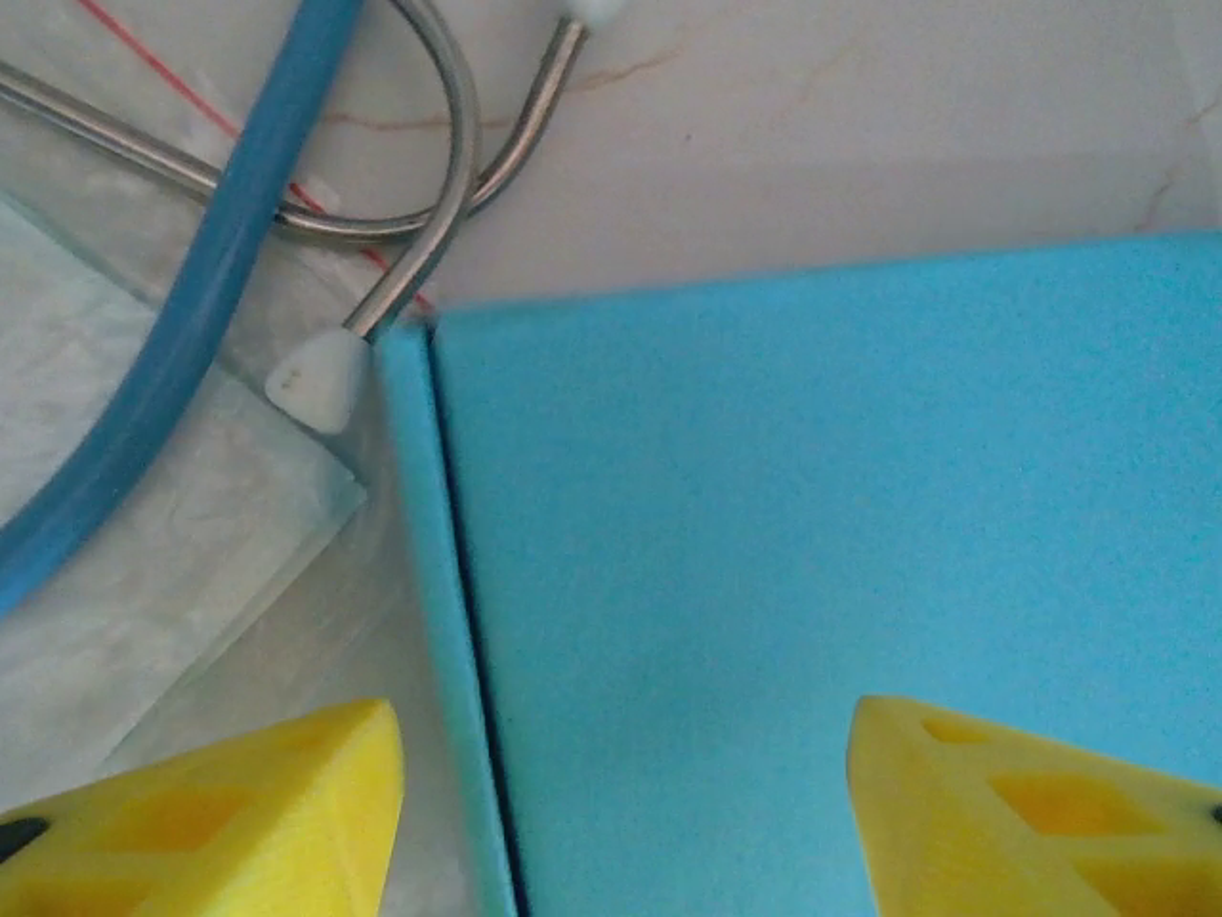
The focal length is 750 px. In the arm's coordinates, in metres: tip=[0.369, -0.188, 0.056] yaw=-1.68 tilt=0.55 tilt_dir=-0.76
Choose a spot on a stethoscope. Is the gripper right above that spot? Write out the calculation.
Stethoscope: at (443, 222)
Spot straight below the gripper: (594, 705)
Offset right in the image: about -0.017 m
Offset up in the image: about 0.072 m
Image right, in the arm's axes = (cos(yaw), sin(yaw)) = (cos(-1.68), sin(-1.68)) = (-0.109, -0.994)
Image up, in the arm's axes = (-sin(yaw), cos(yaw)) = (0.994, -0.109)
Move = offset right * image right + offset up * image up = -0.017 * (-0.109, -0.994) + 0.072 * (0.994, -0.109) = (0.073, 0.009) m
New position = tip + move = (0.369, -0.188) + (0.073, 0.009) = (0.442, -0.179) m
Length of the move = sqrt(0.073^2 + 0.009^2) = 0.074 m
Lined up (within 0.02 m)? 0.074 >= 0.02, so no
